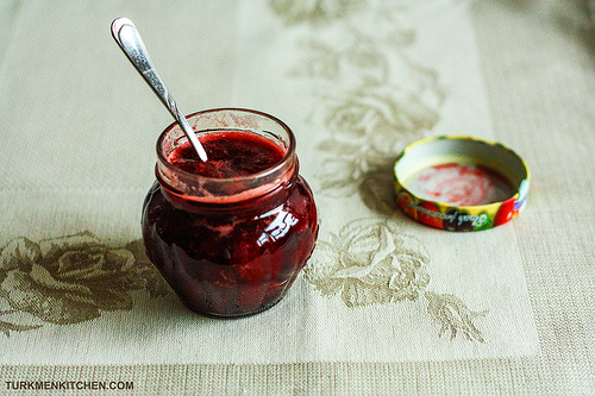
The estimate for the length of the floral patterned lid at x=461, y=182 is 0.077 m.
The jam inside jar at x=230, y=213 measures 0.079 m across.
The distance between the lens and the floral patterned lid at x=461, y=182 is 0.563 m.
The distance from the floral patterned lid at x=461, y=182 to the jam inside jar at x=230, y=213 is 0.185 m.
